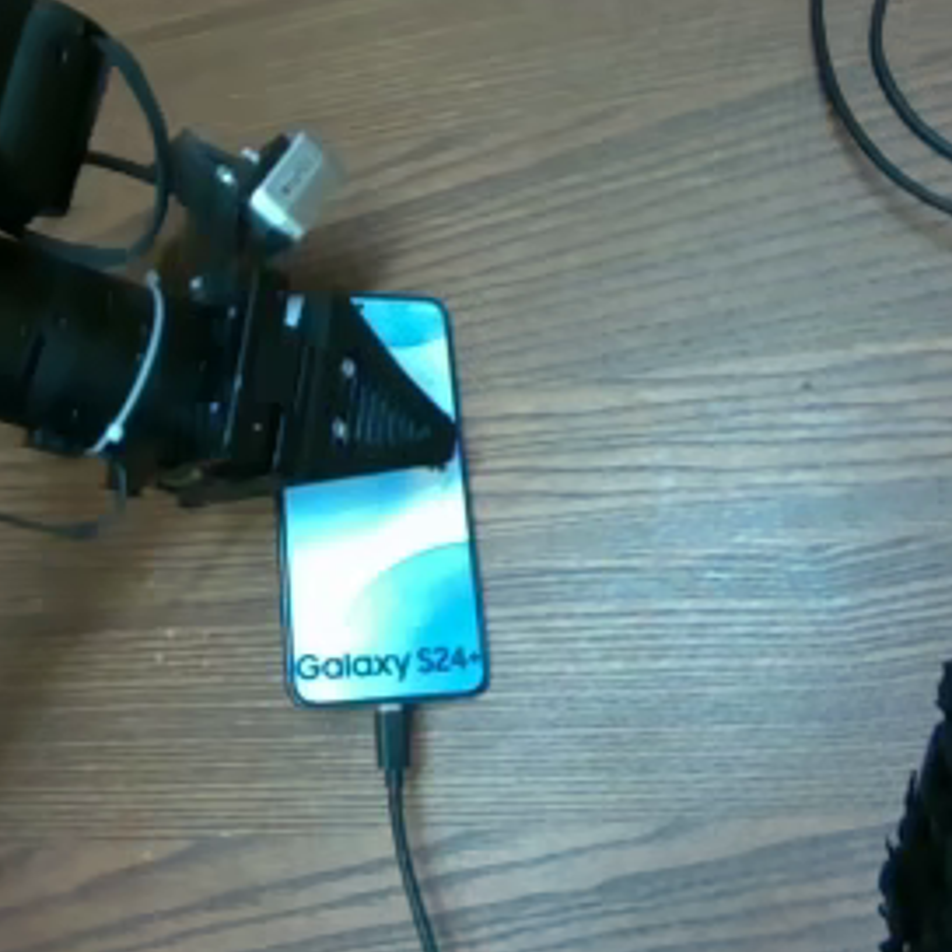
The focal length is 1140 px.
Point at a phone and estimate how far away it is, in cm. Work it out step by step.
Pixel: (372, 533)
Edge pixels: (283, 505), (468, 493)
Size in pixels = √((468 − 283)² + (505 − 493)²) = 185 px
Physical size ≈ 7.3 cm
Depth = focal length × physical size / size in pixels = 1140 × 7.3 / 185 = 45.0 cm
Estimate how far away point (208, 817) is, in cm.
43.9
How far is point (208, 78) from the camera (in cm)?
54.8
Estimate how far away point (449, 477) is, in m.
0.442
